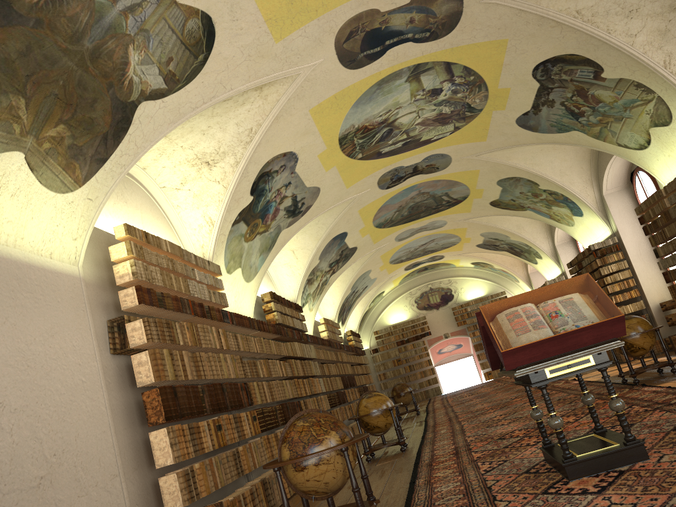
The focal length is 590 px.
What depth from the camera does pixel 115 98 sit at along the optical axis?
7.88 m

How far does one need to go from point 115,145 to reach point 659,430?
26.3 feet

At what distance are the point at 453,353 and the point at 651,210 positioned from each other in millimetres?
25743

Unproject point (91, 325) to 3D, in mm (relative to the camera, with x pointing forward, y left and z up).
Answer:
(7898, 3327, -817)

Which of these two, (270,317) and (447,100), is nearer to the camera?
(447,100)

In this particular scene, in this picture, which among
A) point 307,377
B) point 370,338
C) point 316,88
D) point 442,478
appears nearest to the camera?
point 442,478

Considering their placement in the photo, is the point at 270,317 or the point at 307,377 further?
the point at 307,377

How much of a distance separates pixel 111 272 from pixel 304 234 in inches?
403

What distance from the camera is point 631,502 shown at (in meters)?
4.63

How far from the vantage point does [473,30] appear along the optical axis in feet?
36.9

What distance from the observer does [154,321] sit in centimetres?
854

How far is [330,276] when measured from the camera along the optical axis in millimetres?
23477

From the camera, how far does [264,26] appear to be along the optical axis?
9.06 meters

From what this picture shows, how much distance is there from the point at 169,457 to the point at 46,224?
11.3ft

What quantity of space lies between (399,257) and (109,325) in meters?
22.2

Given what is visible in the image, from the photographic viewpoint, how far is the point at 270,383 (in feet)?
43.7

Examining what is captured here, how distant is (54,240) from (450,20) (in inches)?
309

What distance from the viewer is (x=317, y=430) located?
6469 millimetres

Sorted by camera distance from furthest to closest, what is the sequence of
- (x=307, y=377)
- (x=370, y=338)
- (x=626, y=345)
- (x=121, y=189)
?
(x=370, y=338) > (x=307, y=377) > (x=626, y=345) > (x=121, y=189)

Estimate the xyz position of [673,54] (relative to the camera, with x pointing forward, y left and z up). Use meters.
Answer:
(11.37, -6.51, 4.09)

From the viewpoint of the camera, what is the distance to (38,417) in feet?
20.8

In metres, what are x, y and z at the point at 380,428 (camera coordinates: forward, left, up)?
(12.90, -0.94, -3.61)
